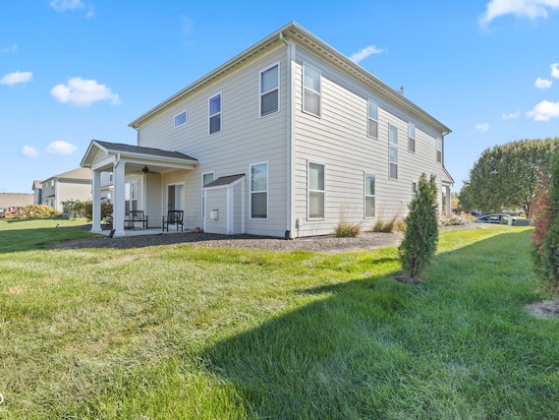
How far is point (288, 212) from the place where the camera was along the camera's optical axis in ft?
25.9

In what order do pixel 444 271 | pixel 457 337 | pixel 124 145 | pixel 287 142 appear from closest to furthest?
pixel 457 337, pixel 444 271, pixel 287 142, pixel 124 145

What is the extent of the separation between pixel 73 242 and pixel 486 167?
3135cm

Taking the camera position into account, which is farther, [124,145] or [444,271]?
[124,145]

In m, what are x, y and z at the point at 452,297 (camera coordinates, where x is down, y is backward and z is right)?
(0.95, -3.00, 1.88)

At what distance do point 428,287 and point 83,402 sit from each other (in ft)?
11.3

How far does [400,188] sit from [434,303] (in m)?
11.1

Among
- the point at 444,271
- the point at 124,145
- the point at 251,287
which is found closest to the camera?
the point at 251,287

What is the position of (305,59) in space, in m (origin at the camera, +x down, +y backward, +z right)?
(-4.51, -8.20, 0.77)

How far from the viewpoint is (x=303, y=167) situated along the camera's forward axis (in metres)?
8.19

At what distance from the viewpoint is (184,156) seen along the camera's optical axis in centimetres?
1117

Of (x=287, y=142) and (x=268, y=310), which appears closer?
(x=268, y=310)

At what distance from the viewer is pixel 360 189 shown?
34.3ft

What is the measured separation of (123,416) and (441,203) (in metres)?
18.9

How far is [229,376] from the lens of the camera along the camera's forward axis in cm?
166

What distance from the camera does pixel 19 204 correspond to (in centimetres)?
5396

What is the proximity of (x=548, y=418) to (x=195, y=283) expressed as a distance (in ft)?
10.8

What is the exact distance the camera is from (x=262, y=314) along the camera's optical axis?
2.53 m

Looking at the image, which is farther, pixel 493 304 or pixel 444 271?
pixel 444 271

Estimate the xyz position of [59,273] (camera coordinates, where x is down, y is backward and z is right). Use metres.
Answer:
(0.97, -4.14, -3.35)

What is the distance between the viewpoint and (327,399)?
1439mm

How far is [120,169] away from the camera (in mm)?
9273

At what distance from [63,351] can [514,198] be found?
31380 mm
